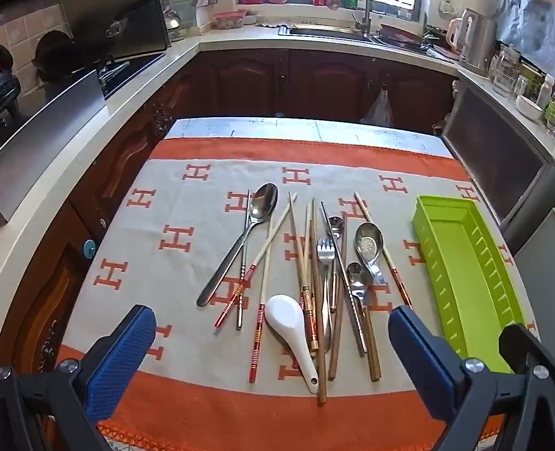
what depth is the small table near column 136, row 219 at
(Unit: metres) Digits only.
0.395

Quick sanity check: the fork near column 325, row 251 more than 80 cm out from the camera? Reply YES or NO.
NO

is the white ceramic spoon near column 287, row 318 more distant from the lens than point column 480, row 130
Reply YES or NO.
NO

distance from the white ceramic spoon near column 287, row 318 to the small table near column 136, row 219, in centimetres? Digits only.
27.7

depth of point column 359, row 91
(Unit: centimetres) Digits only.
100.7

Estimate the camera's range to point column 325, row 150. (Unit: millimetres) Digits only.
523

